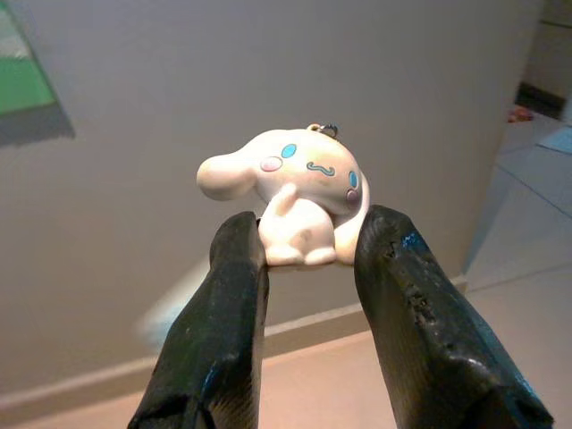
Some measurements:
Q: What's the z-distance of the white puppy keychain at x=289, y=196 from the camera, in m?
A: 0.093
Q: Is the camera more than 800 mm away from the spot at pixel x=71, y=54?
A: no
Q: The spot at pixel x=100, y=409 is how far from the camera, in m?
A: 0.837
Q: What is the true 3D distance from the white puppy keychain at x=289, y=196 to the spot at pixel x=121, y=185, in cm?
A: 47.0
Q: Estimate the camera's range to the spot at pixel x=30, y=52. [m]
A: 0.382
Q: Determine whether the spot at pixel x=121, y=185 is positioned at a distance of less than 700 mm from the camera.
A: yes
